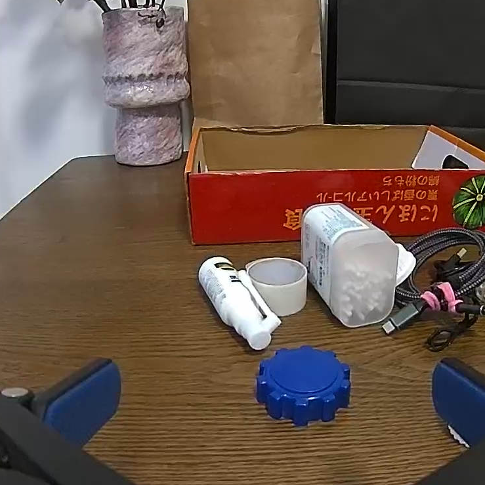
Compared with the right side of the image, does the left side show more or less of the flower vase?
More.
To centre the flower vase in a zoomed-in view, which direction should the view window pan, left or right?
Left.
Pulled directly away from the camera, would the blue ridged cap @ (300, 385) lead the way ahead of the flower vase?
No.
